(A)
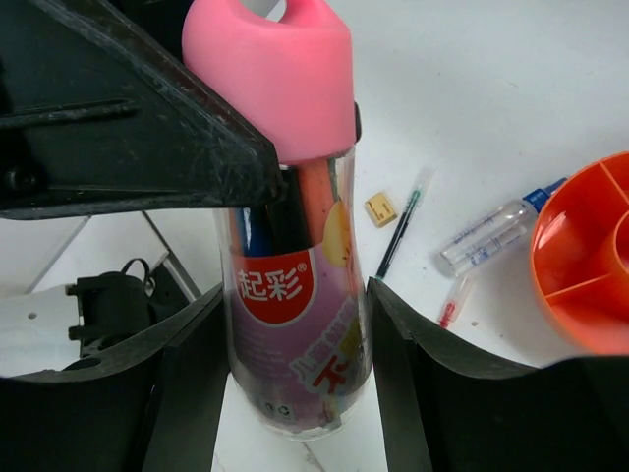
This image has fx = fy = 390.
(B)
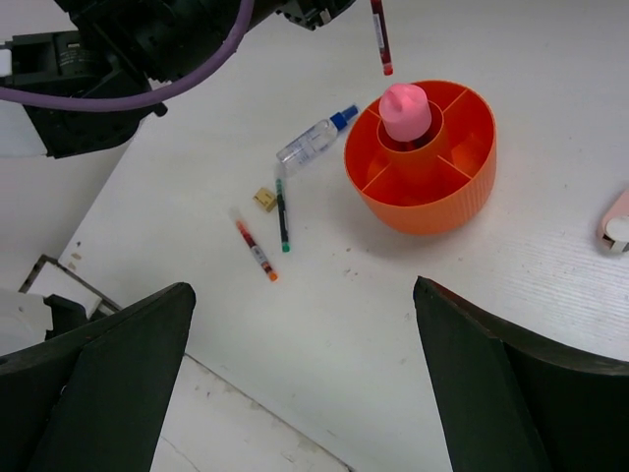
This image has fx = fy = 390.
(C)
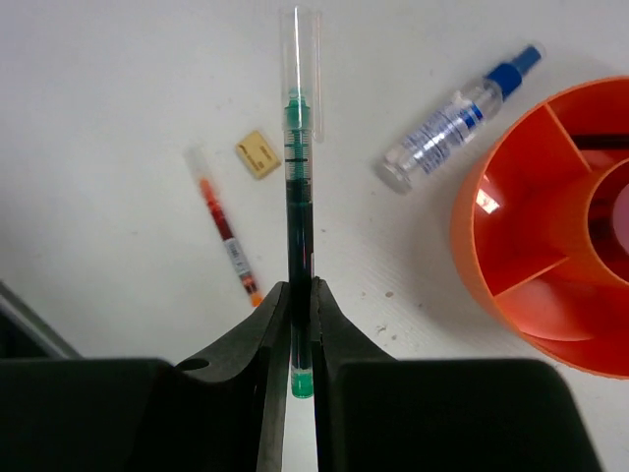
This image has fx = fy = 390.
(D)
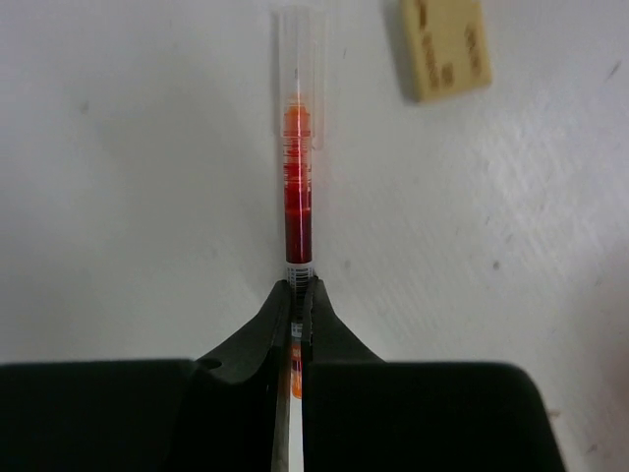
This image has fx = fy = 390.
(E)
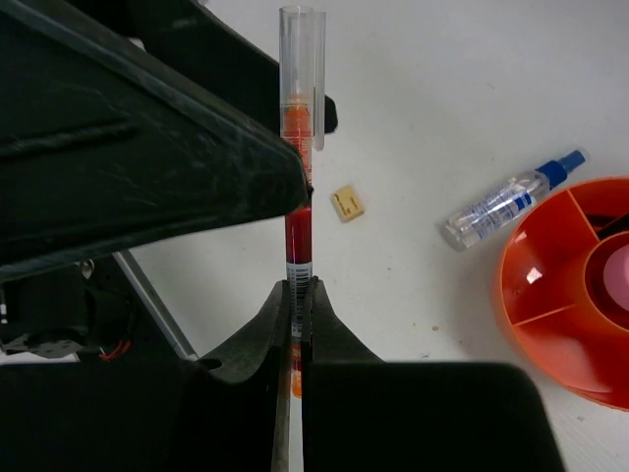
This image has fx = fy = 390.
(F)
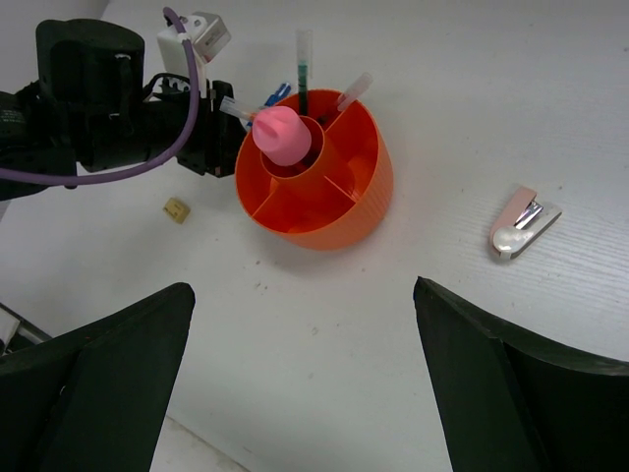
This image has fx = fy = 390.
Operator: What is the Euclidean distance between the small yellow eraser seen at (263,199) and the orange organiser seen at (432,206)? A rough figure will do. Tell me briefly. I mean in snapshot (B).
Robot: Roughly 10 in in a straight line.
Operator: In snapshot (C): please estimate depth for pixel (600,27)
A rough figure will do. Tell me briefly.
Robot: Its depth is about 11 in.
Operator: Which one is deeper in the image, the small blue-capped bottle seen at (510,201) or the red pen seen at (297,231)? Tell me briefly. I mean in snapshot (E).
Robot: Probably the small blue-capped bottle.
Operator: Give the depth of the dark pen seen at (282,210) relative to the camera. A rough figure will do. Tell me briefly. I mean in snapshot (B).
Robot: Close to 21 in.
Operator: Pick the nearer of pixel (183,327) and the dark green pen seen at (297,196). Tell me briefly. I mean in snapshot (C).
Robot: That would be the dark green pen seen at (297,196).
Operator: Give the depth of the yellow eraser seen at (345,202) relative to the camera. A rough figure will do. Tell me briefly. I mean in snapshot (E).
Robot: It's 16 in away.
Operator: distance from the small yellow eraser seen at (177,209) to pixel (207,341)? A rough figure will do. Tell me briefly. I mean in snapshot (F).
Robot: It comes to 7 in.
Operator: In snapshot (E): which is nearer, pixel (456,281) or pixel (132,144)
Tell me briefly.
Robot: That would be pixel (132,144).
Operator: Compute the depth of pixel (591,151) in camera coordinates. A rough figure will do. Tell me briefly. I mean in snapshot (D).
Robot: Around 5 in.
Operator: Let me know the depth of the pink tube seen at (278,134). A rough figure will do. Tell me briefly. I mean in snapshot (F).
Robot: 12 in from the camera.
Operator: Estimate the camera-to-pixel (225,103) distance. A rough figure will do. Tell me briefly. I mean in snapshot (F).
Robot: Its depth is about 15 in.
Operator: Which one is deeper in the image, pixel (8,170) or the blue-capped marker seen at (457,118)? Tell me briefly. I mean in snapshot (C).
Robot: It's pixel (8,170).
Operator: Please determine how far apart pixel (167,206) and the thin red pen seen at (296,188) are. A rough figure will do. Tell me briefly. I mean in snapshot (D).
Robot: ~2 in
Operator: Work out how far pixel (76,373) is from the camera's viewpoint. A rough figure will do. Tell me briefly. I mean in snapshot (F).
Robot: Depth: 3 in.
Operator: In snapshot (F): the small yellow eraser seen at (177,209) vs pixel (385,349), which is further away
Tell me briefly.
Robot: The small yellow eraser seen at (177,209) is further.
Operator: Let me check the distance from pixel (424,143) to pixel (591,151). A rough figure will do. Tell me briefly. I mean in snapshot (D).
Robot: My estimate is 2 in.
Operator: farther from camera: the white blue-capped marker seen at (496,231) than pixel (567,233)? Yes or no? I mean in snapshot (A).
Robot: Yes.
